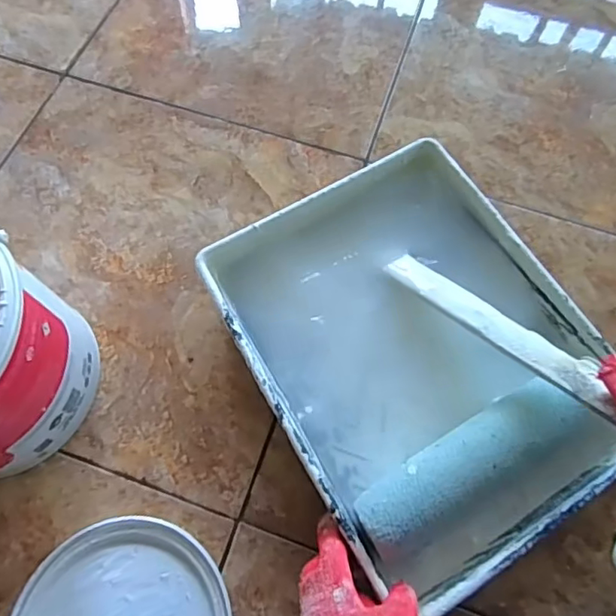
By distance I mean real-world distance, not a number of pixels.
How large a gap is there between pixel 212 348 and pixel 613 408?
13.82 inches

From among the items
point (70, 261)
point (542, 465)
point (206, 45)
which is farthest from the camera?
point (206, 45)

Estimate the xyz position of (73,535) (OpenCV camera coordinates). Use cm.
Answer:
(-20.0, 19.0, 49.4)

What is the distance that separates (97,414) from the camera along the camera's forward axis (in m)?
0.536

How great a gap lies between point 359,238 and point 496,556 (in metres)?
0.291

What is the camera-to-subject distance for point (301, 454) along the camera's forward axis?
17.92 inches

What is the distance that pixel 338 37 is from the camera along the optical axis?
691mm

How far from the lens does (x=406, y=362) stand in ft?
1.716

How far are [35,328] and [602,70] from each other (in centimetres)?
72.5

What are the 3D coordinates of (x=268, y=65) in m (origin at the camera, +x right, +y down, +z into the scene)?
(-0.051, -0.317, 0.671)

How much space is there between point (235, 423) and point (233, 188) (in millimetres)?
259

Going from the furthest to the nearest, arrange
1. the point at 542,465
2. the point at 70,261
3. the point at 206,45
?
the point at 206,45 → the point at 70,261 → the point at 542,465

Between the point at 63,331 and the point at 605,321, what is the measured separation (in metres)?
0.530

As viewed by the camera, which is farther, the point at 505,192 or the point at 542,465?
the point at 505,192

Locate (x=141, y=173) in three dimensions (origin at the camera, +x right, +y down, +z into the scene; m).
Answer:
(-0.196, -0.159, 0.622)

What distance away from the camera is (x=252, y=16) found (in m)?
0.704

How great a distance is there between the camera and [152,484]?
0.516 m

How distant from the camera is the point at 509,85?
2.191ft

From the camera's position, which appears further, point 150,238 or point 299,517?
point 150,238

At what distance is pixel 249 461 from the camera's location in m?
0.525

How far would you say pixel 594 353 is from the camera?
1.635 ft

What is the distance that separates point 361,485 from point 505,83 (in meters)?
0.522

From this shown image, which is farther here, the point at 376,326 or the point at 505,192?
the point at 505,192
